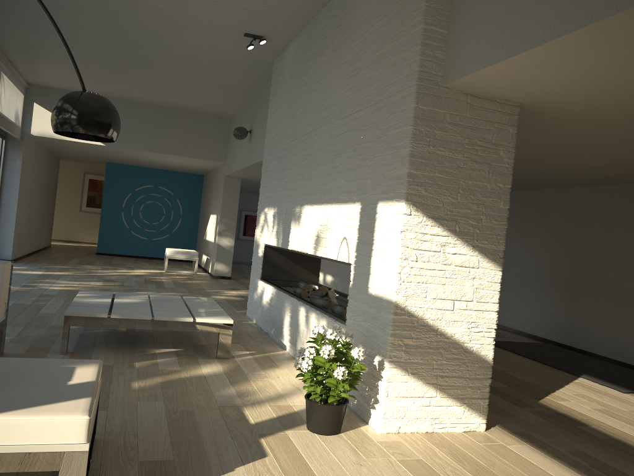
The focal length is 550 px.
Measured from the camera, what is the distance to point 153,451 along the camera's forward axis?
248 cm

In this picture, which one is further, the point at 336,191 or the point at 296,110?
the point at 296,110

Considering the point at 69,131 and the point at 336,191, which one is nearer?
the point at 69,131

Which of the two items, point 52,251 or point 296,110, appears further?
point 52,251

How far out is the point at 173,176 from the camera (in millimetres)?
13426

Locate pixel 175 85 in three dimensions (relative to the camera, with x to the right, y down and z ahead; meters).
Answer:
(-2.15, -2.20, 8.33)

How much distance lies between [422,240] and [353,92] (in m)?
1.40

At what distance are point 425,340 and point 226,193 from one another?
307 inches

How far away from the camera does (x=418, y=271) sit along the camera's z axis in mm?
3067

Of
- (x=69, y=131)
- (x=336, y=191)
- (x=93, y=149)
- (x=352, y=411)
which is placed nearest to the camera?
(x=69, y=131)

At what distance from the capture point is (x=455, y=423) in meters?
3.19

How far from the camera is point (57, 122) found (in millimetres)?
2288

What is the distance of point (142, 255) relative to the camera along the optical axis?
1325 centimetres

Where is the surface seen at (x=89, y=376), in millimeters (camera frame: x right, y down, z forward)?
(-940, 601, 2268)

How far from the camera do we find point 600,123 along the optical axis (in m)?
3.53

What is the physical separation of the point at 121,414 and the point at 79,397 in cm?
98

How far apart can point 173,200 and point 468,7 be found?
1139 cm

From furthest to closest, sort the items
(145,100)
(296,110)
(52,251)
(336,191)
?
(52,251) > (145,100) > (296,110) > (336,191)

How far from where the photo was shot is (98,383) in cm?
226

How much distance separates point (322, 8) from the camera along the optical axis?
15.9ft

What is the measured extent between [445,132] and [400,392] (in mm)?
1472

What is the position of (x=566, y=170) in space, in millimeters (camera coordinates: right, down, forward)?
(2501, -608, 5497)

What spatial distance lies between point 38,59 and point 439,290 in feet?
22.9
